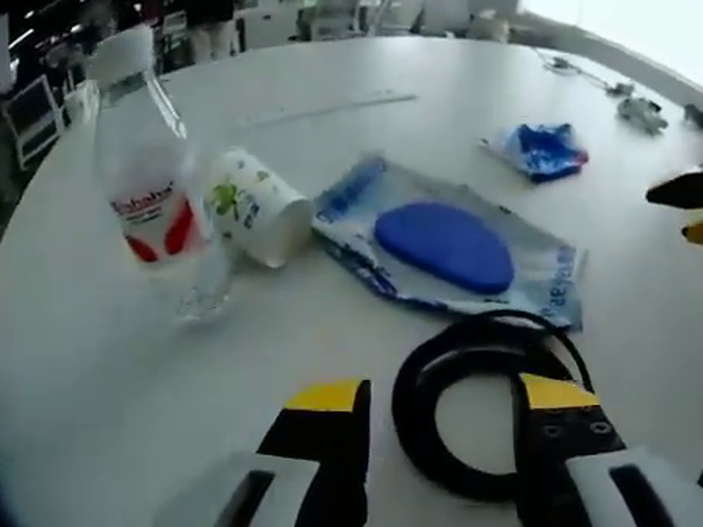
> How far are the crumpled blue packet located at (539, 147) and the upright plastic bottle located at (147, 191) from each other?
approximately 40.5cm
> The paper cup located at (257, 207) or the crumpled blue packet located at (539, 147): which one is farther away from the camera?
the crumpled blue packet
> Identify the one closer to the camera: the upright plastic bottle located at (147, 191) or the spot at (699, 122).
the upright plastic bottle located at (147, 191)
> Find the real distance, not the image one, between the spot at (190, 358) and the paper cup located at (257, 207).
approximately 10.7cm
